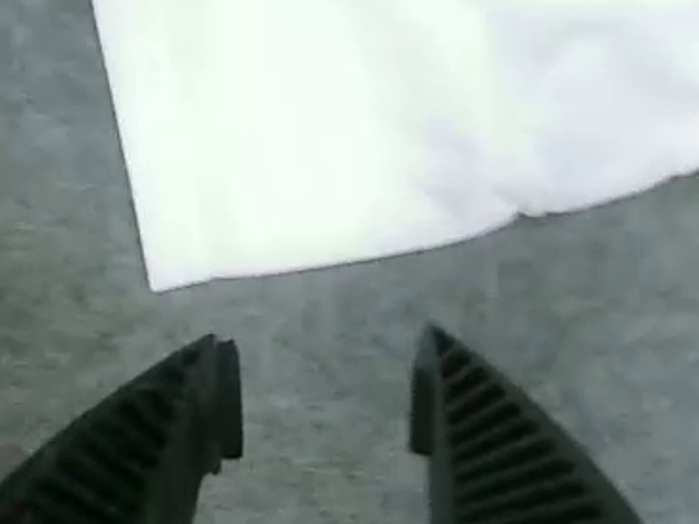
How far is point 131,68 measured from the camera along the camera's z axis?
0.20 meters

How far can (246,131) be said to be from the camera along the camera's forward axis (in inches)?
8.45

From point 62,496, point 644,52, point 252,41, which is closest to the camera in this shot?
point 62,496

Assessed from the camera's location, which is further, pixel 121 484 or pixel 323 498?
pixel 323 498

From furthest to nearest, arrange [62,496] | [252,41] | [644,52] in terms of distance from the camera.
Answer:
[644,52] > [252,41] > [62,496]

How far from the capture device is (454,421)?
11.5 centimetres

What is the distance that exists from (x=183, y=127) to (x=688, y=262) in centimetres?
16.9

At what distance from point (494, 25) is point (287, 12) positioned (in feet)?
0.18

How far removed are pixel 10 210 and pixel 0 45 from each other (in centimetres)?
4.0

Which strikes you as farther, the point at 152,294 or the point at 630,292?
the point at 630,292

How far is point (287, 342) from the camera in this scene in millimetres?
248

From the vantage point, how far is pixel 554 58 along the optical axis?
9.29 inches

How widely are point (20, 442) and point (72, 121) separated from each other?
0.09m

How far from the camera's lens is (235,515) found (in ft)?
0.89

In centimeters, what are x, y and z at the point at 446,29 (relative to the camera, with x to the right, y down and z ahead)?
(2.4, -5.9, 22.2)

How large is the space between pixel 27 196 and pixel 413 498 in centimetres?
16.0

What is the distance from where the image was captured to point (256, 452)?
26.3 cm

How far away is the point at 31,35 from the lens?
19.0cm

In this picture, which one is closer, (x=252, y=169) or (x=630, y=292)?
(x=252, y=169)

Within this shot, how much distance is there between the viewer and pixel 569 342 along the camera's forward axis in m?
0.28

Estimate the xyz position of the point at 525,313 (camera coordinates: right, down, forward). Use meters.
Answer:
(0.054, 0.016, 0.272)

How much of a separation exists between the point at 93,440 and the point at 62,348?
12.7 centimetres

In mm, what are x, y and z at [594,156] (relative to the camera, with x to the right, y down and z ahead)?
(70, -30, 255)
